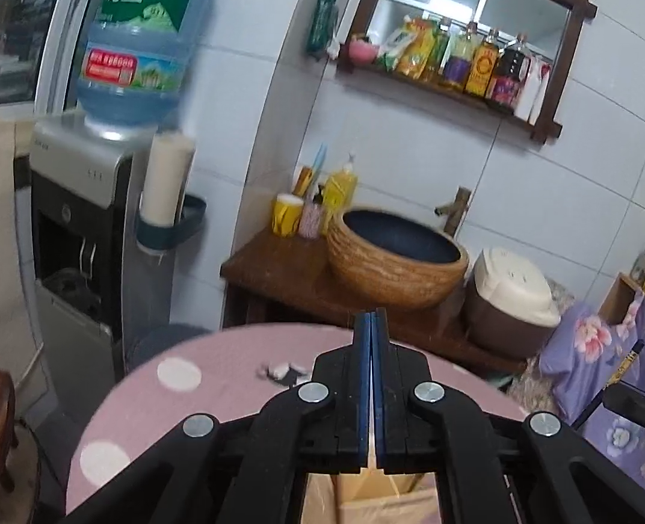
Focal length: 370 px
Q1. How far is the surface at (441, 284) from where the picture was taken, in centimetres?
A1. 83.4 cm.

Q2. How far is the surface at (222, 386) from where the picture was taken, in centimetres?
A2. 53.3 cm.

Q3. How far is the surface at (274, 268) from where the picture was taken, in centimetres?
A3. 91.6 cm.

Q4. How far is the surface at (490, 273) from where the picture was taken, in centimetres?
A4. 76.9 cm.

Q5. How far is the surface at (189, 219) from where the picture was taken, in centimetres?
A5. 76.1 cm.

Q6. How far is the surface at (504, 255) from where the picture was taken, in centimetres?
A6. 86.6 cm.

